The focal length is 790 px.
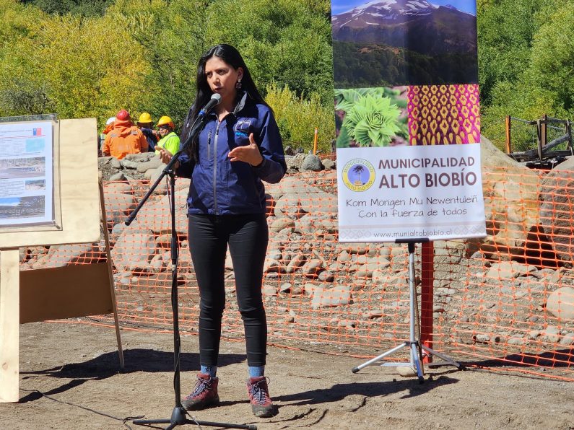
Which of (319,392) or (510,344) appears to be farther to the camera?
(510,344)

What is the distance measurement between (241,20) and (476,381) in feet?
180

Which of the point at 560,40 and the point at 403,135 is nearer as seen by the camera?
the point at 403,135

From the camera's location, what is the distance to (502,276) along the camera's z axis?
8.27m

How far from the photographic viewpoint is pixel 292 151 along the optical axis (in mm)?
29031

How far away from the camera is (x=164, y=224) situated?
35.3 ft

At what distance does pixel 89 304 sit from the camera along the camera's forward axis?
570cm

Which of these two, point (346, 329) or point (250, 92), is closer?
point (250, 92)

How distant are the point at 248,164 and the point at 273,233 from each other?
19.8ft

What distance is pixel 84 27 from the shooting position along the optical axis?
182 feet

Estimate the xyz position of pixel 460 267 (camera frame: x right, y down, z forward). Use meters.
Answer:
(1.97, 0.60, 9.04)

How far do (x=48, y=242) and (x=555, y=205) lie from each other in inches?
216

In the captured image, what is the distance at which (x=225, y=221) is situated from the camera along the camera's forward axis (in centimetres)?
435

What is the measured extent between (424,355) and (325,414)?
1.34 meters

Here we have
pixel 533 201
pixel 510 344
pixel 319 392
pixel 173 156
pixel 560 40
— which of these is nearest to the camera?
pixel 173 156

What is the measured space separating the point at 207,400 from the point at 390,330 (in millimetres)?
2655

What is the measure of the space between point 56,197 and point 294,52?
4965 centimetres

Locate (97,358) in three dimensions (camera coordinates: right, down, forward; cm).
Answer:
(-145, 110, 606)

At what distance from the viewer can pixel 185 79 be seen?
119 feet

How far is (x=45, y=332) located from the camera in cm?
718

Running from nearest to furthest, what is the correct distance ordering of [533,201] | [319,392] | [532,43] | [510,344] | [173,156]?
[173,156], [319,392], [510,344], [533,201], [532,43]

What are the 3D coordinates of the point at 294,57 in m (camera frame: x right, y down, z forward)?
(0.53, -10.53, 53.00)

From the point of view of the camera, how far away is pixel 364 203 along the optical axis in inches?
200
